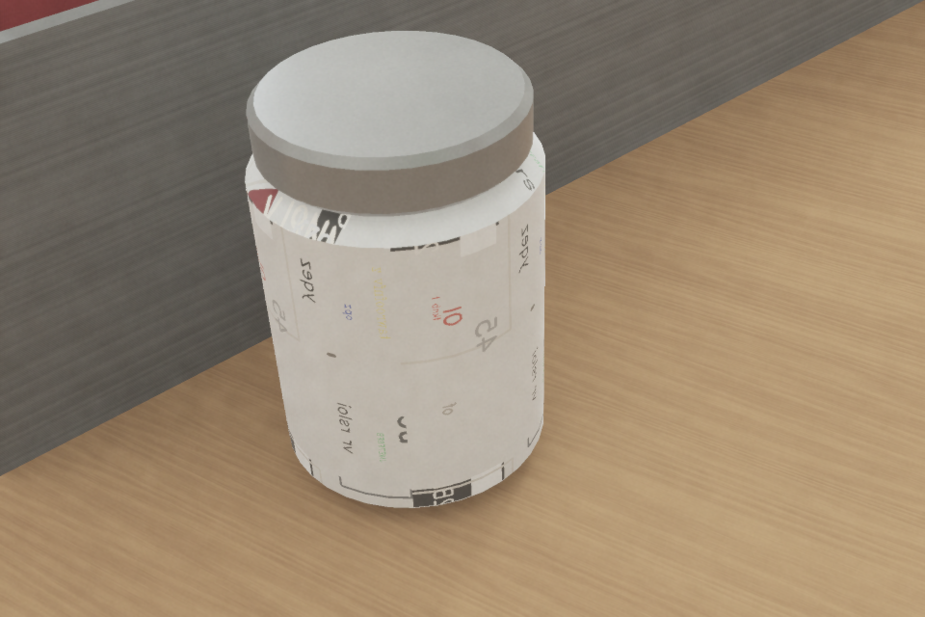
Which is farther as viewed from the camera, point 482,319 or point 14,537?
point 14,537

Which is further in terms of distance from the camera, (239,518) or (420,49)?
(239,518)

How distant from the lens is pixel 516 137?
0.263 meters

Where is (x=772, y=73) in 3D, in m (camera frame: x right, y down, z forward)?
(0.133, -0.101, 0.503)

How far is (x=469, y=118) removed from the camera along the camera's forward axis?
0.261 meters

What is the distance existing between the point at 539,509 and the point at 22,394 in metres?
0.146

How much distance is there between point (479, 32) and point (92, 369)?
159 millimetres

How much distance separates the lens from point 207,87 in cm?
31.9

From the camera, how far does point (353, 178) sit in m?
0.251

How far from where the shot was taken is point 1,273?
0.303 m

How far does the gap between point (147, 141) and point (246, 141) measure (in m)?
0.031

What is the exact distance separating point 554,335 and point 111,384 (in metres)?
0.136

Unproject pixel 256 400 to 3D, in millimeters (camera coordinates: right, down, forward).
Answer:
(-62, 28, 353)

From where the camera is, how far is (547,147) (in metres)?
0.426

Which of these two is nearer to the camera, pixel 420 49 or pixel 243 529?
pixel 420 49

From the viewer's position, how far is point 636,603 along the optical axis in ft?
0.946

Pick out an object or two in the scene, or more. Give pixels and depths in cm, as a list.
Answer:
- jar (403, 261): 26.0 cm

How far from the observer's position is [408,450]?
0.295 metres
